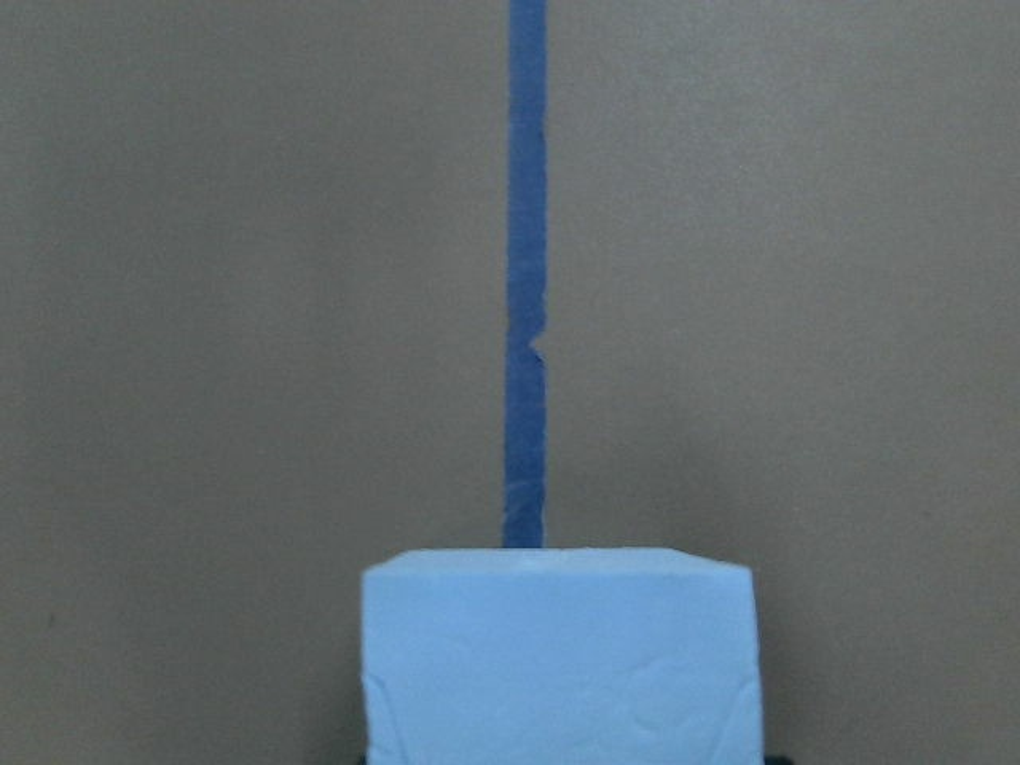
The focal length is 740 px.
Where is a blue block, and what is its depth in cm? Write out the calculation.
Location: (507, 657)
Endpoints: (364, 656), (756, 656)
Size in pixels = 756 - 364 = 392 px
Actual size ≈ 5.9 cm
Distance = focal length * actual size / size in pixels = 740 * 5.9 / 392 = 11.1 cm
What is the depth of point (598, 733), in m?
0.108
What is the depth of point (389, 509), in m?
0.172
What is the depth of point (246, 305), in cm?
18.0
